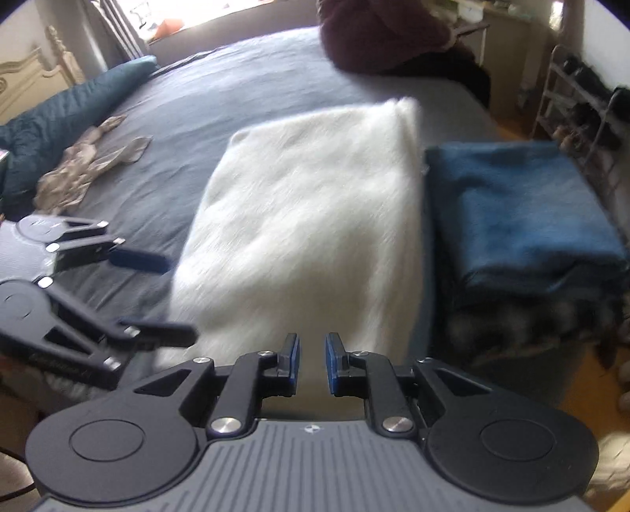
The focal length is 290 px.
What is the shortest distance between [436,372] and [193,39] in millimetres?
2407

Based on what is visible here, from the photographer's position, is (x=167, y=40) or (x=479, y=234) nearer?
(x=479, y=234)

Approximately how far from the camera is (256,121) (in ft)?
1.971

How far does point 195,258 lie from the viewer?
216 millimetres

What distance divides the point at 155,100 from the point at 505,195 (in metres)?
1.210

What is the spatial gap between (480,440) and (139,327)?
0.162 meters

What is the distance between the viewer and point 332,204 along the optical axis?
204mm

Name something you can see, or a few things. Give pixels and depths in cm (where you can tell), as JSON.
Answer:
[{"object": "folded fluffy white garment", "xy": [307, 221], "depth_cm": 20.1}, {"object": "crumpled patterned garment", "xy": [87, 166], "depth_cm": 72.8}, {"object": "shoe rack", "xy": [583, 110]}, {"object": "teal pillow", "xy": [71, 106]}]

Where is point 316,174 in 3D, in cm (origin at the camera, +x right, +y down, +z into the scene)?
(0.0, -7.9, 23.1)

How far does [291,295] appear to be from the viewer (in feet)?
0.583

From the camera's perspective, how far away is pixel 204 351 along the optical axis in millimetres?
171

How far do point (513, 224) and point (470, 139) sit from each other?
0.367 metres

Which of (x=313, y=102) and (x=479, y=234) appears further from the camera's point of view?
(x=313, y=102)

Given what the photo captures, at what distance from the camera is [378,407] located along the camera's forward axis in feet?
0.201

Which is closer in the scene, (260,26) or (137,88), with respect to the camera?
(137,88)

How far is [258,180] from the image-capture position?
25.3cm

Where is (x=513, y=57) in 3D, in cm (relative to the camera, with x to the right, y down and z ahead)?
(111.5, -120.1, 102.6)

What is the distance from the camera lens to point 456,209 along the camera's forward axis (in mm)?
247
